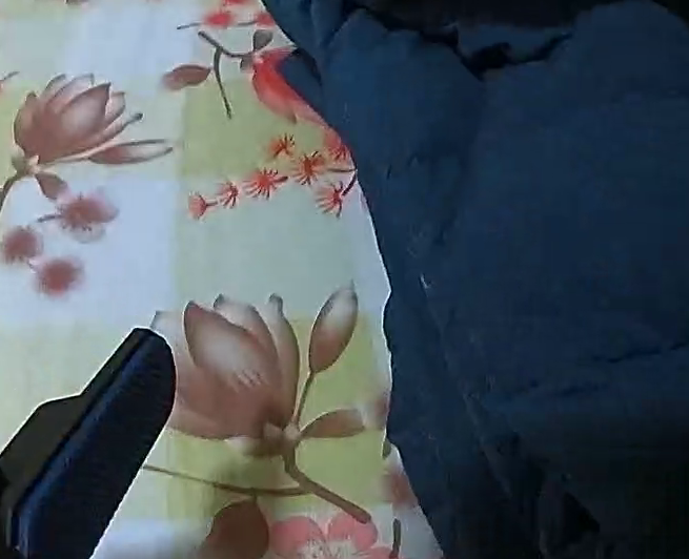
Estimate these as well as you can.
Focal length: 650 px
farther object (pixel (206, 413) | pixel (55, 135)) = Pixel (55, 135).
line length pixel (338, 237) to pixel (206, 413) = 0.071 m.
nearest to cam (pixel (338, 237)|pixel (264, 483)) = Pixel (264, 483).
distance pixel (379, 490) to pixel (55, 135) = 0.170 m.
